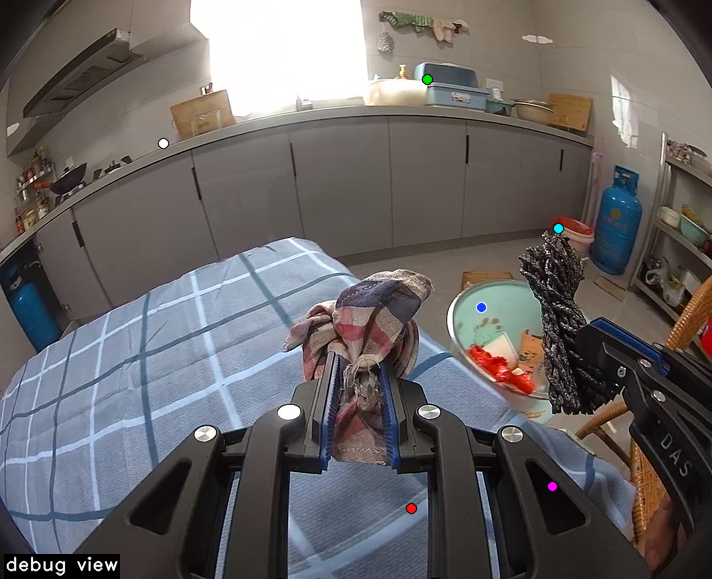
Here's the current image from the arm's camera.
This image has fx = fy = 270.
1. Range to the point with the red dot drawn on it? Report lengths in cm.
15.1
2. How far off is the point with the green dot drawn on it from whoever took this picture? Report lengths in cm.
118.6
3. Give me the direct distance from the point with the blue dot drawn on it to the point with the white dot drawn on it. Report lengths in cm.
185.6
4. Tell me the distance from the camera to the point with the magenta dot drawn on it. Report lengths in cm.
4.2
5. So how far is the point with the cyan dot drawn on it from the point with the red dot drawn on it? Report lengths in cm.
155.2
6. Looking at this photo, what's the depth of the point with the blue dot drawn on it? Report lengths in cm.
39.0
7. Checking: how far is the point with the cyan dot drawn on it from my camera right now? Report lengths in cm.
117.0
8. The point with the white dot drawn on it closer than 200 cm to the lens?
Yep
